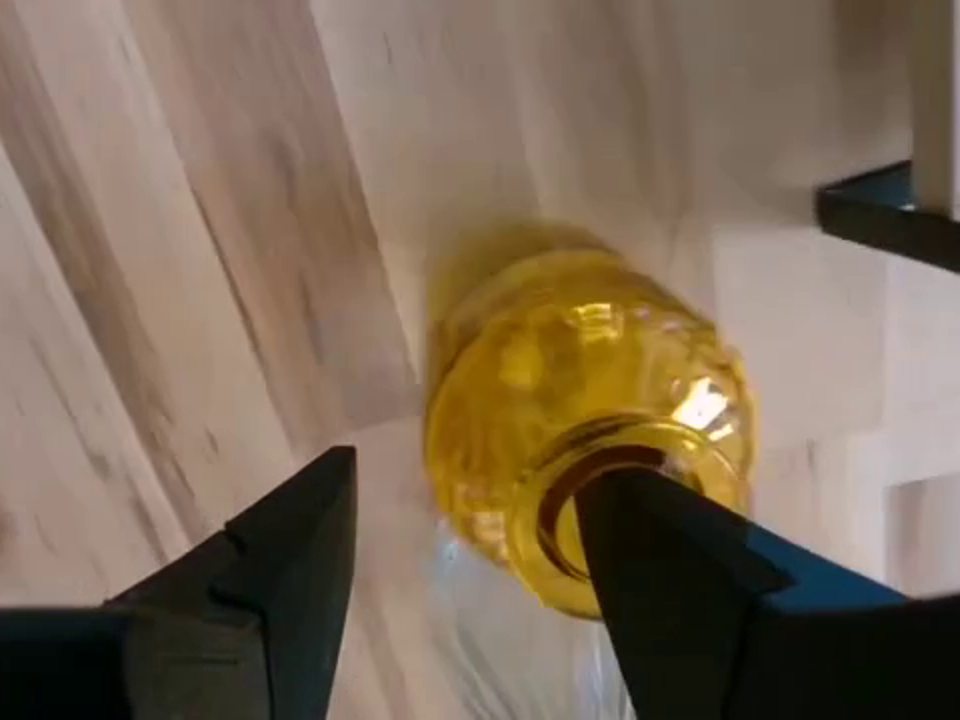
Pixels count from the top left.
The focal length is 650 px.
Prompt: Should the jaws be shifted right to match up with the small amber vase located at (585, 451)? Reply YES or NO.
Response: YES.

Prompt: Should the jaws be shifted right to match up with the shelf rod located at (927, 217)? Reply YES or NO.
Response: YES.

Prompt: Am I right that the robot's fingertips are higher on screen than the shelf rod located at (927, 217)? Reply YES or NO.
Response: NO.

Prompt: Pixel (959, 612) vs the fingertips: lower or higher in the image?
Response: Lower.

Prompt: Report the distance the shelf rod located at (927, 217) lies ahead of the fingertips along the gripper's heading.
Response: 1.6in.

